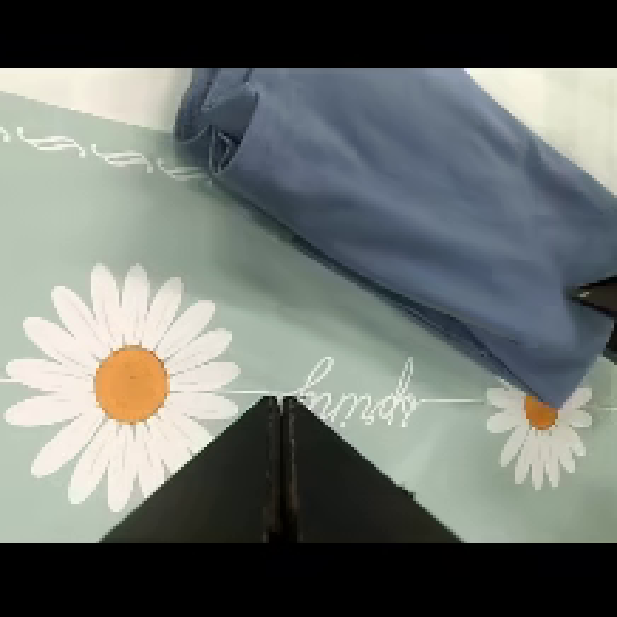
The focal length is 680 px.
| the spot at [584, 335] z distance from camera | 45.5 cm |
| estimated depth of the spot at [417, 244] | 39.7 cm |
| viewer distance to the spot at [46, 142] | 32.4 cm |
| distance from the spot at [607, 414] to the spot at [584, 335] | 13.0 cm |
